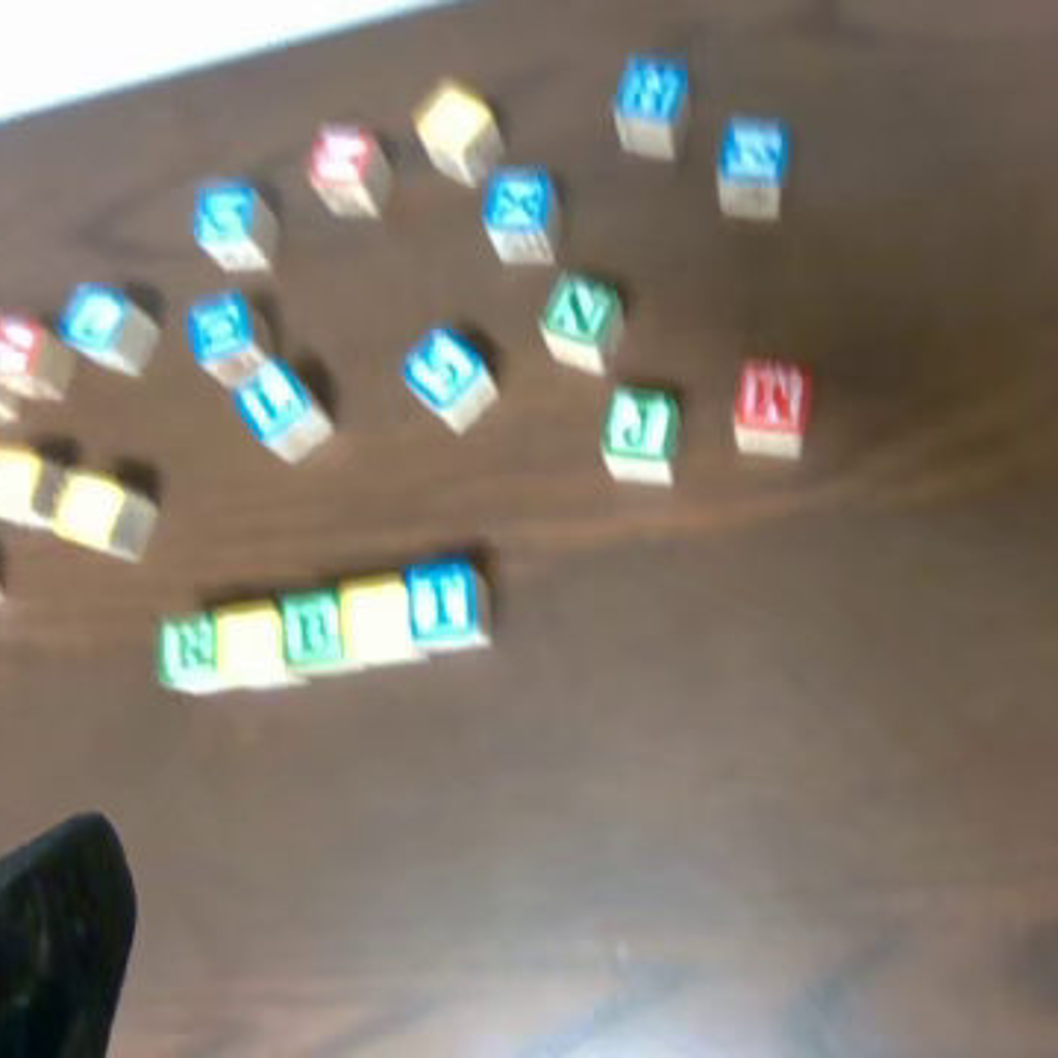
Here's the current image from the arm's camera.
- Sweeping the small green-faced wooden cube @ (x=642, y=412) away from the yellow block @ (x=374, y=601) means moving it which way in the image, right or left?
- Right
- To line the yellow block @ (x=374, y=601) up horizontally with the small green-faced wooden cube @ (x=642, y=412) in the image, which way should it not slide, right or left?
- Left
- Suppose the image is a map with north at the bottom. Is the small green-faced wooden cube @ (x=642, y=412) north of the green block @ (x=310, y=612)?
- No
